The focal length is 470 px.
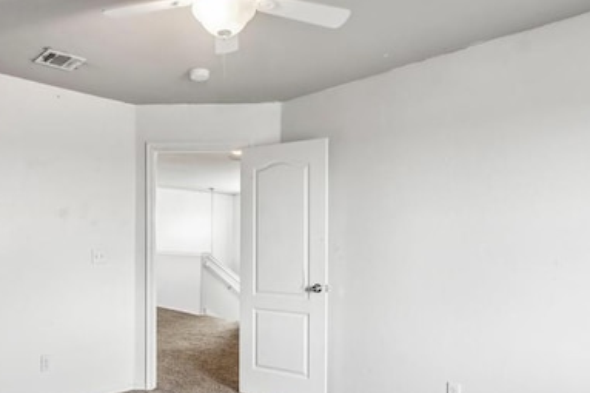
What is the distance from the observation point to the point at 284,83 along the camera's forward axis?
11.2 ft

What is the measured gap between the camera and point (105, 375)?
3.38m

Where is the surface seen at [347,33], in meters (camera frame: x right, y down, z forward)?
(0.26, -0.86, 2.67)

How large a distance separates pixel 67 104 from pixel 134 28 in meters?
1.23

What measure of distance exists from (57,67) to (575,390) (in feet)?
11.1

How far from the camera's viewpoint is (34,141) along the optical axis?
3.11 metres

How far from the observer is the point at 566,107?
263 centimetres

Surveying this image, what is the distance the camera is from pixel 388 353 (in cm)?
313

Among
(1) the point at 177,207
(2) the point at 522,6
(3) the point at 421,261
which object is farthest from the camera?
(1) the point at 177,207

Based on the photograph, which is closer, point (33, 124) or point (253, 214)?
point (33, 124)

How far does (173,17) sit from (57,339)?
2333 mm

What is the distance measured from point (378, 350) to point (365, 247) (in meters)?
0.69

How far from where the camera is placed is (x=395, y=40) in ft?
9.22

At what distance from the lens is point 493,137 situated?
2.84m

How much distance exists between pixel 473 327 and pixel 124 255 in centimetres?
249

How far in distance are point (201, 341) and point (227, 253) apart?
4807 millimetres

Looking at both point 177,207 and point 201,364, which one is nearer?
point 201,364

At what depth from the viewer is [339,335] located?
3.37 m

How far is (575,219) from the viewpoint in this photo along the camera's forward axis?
2.55 meters

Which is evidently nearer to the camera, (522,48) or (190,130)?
(522,48)

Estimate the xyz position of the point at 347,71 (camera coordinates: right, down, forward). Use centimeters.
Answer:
(32, -80, 327)

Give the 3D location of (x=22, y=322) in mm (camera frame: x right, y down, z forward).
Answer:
(-1864, 860, 2942)

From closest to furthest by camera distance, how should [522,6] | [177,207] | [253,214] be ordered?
[522,6] < [253,214] < [177,207]
